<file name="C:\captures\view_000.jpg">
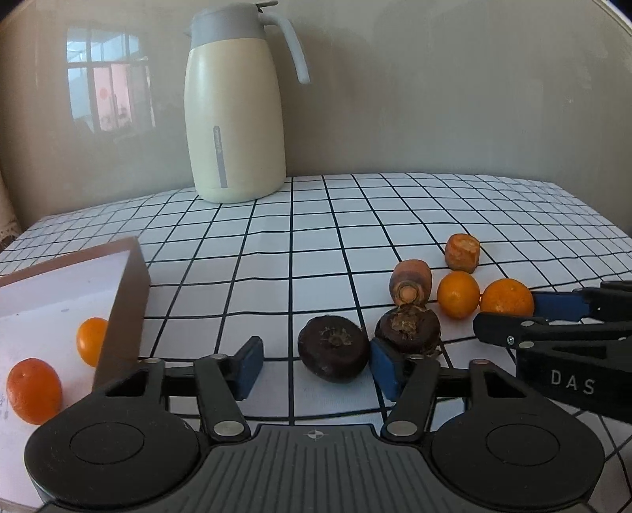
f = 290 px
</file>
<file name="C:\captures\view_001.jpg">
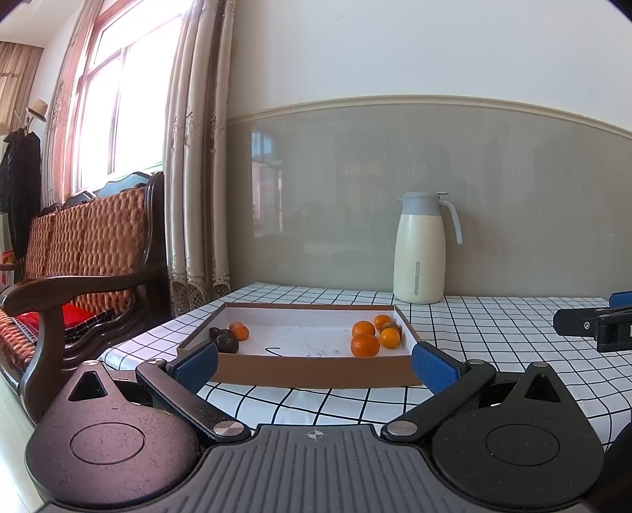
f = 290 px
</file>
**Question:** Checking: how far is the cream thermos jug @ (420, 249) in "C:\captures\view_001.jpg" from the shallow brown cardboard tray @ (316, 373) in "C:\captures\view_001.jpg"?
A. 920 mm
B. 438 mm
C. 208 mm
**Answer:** B. 438 mm

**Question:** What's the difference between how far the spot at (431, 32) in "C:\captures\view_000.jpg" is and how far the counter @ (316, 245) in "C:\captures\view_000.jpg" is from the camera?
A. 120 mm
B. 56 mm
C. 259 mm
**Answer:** B. 56 mm

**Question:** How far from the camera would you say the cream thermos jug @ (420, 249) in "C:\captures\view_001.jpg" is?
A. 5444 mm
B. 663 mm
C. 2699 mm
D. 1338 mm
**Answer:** B. 663 mm

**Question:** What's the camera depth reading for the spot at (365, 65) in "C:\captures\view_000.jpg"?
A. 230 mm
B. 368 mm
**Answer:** B. 368 mm

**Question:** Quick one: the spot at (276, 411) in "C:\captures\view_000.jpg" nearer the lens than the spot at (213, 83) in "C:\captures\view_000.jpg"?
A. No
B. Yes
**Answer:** B. Yes

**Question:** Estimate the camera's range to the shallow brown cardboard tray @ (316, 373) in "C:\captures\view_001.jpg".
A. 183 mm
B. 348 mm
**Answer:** B. 348 mm

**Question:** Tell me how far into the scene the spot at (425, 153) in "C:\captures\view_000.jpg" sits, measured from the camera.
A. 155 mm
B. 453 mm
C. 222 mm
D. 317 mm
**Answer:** B. 453 mm

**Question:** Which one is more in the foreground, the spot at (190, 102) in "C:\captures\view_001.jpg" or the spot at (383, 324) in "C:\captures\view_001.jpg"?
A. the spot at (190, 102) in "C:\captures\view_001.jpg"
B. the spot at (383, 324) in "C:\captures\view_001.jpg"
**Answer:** B. the spot at (383, 324) in "C:\captures\view_001.jpg"

